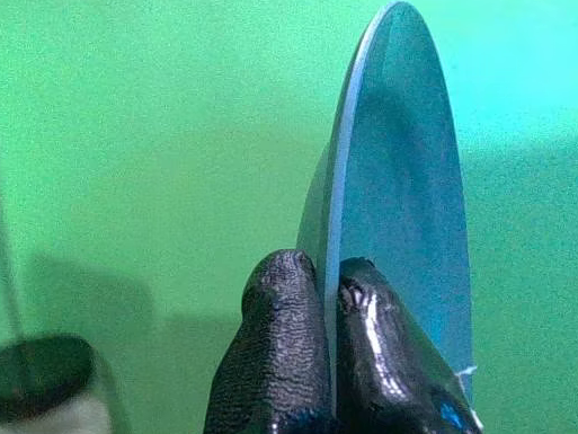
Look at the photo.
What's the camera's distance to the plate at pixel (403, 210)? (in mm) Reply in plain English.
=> It's 207 mm away.
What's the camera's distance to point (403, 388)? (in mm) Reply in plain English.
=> It's 60 mm away.
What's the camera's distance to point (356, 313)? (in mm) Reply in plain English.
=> It's 72 mm away.
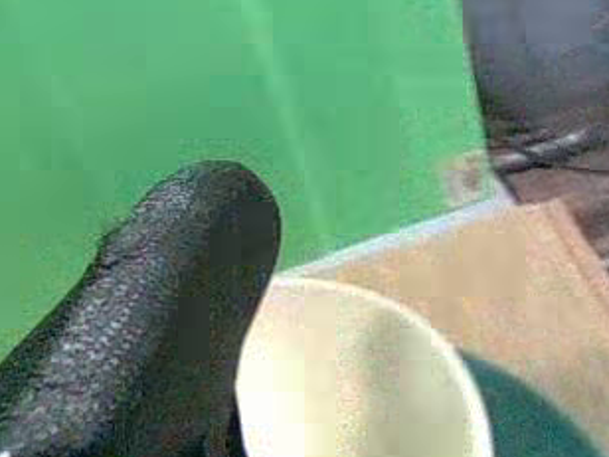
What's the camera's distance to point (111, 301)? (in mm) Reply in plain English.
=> It's 73 mm away.
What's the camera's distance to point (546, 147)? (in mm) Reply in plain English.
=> It's 786 mm away.
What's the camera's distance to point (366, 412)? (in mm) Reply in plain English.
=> It's 242 mm away.
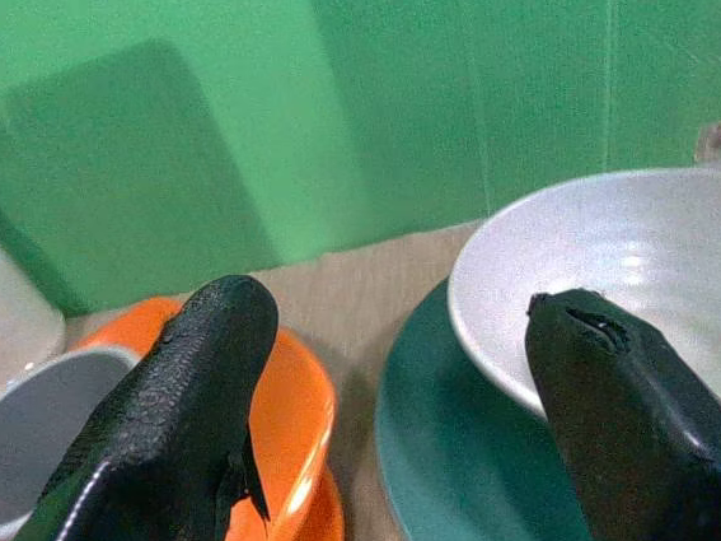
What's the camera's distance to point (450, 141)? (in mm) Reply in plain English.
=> It's 353 mm away.
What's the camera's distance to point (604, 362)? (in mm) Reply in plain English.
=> It's 75 mm away.
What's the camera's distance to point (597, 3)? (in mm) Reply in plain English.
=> It's 301 mm away.
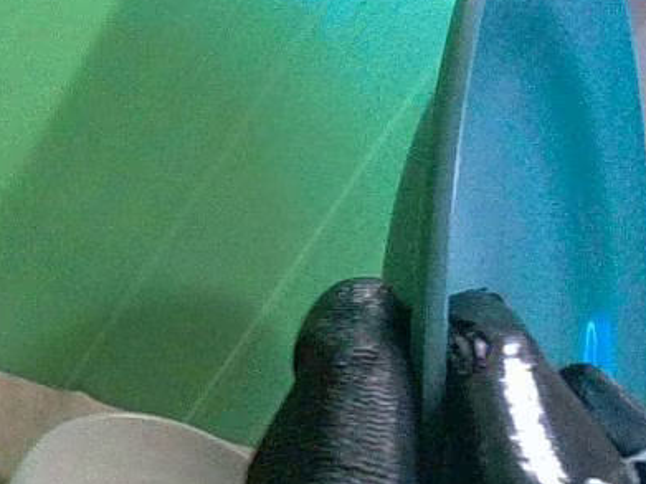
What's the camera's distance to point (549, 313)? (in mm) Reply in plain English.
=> It's 203 mm away.
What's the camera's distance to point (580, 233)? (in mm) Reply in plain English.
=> It's 217 mm away.
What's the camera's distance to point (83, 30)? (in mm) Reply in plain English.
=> It's 356 mm away.
